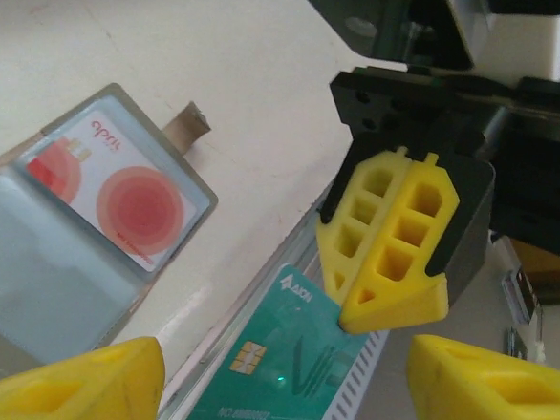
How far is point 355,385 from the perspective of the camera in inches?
13.39

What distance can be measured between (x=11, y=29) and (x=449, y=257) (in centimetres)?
24.7

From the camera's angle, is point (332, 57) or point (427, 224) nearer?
point (427, 224)

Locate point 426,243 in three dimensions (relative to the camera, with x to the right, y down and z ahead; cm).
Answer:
(4.6, 1.1, 11.7)

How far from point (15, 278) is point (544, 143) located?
0.751 feet

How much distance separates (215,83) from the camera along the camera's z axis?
300 mm

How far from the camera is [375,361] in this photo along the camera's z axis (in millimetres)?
367

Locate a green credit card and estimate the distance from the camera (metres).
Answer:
[278,368], 0.109 metres

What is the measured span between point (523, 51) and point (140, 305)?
215mm

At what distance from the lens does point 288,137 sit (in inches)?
13.66

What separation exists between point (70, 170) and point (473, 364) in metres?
0.204

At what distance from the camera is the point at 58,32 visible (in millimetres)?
223

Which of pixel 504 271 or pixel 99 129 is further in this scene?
pixel 504 271

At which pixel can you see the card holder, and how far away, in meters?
(39, 282), 0.184 meters

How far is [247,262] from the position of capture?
0.284 m

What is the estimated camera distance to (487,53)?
0.118 metres

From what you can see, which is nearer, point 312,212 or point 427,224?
point 427,224

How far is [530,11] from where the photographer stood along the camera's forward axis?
89 mm

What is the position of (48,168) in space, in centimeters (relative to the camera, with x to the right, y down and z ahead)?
(-12.0, -2.2, 19.3)
